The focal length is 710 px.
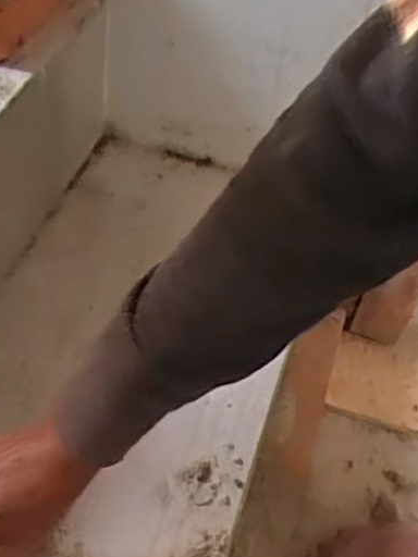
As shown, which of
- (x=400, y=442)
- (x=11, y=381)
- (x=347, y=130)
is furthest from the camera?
(x=400, y=442)

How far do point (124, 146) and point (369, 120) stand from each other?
51.7 centimetres

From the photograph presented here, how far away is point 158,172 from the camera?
0.797m

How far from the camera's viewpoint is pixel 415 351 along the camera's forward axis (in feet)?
2.881

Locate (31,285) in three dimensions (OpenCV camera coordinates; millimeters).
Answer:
(-172, 7, 669)

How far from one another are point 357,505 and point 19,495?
467mm

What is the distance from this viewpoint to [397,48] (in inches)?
12.22

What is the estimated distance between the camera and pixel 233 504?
0.542 m

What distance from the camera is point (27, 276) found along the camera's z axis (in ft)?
2.215

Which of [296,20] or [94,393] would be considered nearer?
[94,393]

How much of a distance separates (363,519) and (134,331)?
18.87 inches

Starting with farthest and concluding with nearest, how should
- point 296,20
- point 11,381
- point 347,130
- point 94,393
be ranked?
point 296,20, point 11,381, point 94,393, point 347,130

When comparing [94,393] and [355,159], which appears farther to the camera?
[94,393]

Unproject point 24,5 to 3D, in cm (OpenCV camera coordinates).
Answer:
(-15.3, -22.4, 58.3)

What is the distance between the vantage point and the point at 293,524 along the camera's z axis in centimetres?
70.3

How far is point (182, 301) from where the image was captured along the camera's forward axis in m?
0.376

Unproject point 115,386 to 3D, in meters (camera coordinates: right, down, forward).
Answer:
(-0.051, 0.060, 0.382)

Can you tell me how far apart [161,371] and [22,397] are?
0.255 metres

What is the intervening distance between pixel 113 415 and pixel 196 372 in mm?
52

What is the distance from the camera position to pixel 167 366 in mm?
379

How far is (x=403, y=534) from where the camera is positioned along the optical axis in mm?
696

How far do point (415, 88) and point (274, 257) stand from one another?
104 millimetres

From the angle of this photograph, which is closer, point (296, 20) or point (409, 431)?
point (296, 20)
